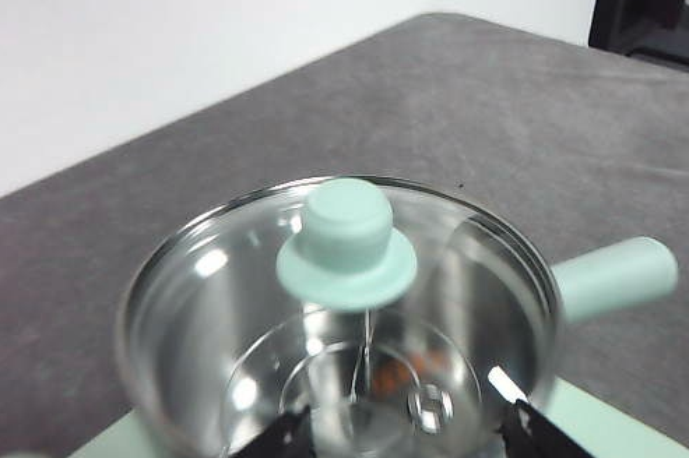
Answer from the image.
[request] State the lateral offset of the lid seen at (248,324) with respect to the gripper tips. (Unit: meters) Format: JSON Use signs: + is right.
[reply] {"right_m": -0.071}
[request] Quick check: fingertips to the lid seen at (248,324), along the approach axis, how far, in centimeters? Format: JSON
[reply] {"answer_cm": 14.5}
